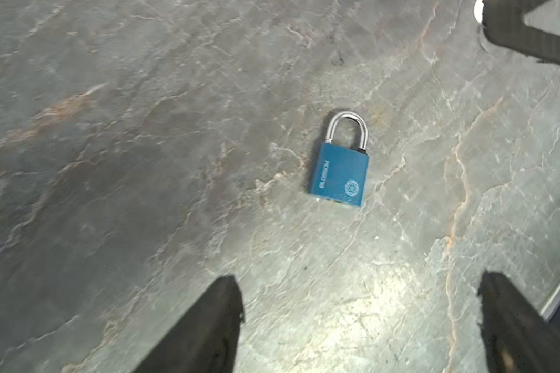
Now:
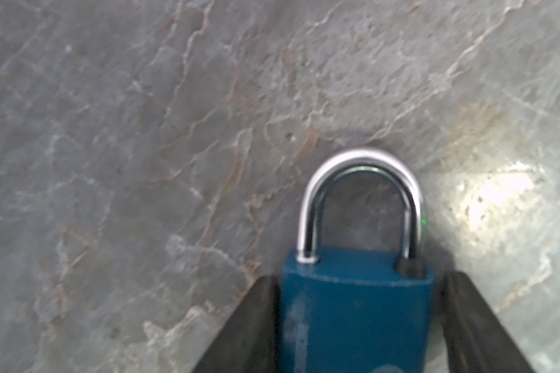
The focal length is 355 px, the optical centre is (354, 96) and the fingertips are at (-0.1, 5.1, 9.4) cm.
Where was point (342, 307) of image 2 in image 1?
[340, 156]
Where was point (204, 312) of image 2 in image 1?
[282, 175]
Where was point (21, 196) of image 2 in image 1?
[209, 122]
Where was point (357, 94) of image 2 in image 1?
[341, 97]
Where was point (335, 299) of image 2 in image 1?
[338, 153]
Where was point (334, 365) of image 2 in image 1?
[336, 176]
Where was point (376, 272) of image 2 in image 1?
[350, 149]
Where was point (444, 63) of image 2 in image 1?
[368, 90]
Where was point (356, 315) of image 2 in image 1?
[344, 159]
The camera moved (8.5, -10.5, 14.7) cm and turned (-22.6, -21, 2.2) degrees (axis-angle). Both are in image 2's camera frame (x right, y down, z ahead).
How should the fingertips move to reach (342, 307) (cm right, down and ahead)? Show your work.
In image 1: (340, 156)
Lens distortion: small
Corrected for the turn = (340, 156) rotated by (22.6, 21, -2.2) degrees = (477, 10)
Shift in y = 10 - 307 = -297 px
Pixels from centre = 10 - 96 = -86 px
Depth = (focal length × move down - pixels from centre × move ahead) / shift = (355 × (-10.5) - (-86) × 14.7) / (-297) = (-3727.5 - (-1264.2)) / (-297) = -2463.3 / (-297) = 8.3 cm
Right of the camera ≈ -0.3 cm
Down from the camera ≈ 4.6 cm
From the fingertips = (right, down, depth) - fingertips = (-0.3, 4.6, 8.3) - (-0.1, 5.1, 9.4) = (-0.2, -0.5, -1.1) cm
Is that point where the fingertips would close? yes
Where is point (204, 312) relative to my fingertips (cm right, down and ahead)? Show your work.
In image 1: (282, 175)
Lens distortion: small
Corrected for the turn = (282, 175) rotated by (22.6, 21, -2.2) degrees = (416, 32)
Shift in y = 32 - 312 = -280 px
Pixels from centre = 32 - 96 = -64 px
Depth = (focal length × move down - pixels from centre × move ahead) / shift = (355 × (-10.5) - (-64) × 14.7) / (-280) = (-3727.5 - (-940.8)) / (-280) = -2786.7 / (-280) = 10.0 cm
Right of the camera ≈ -4.2 cm
Down from the camera ≈ 5.7 cm
From the fingertips = (right, down, depth) - fingertips = (-4.2, 5.7, 10.0) - (-0.1, 5.1, 9.4) = (-4.1, 0.6, 0.6) cm
Is that point where the fingertips would close? maybe
